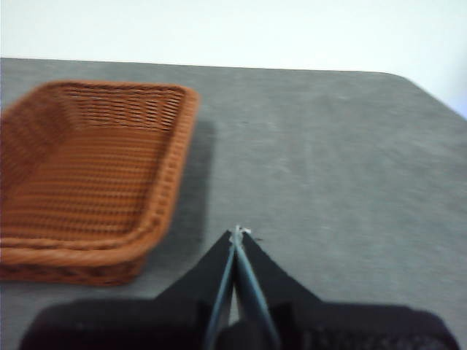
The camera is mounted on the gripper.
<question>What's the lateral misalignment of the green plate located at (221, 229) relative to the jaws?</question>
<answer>I can't see the green plate here.</answer>
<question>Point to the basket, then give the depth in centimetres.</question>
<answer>(88, 175), 33.9 centimetres</answer>
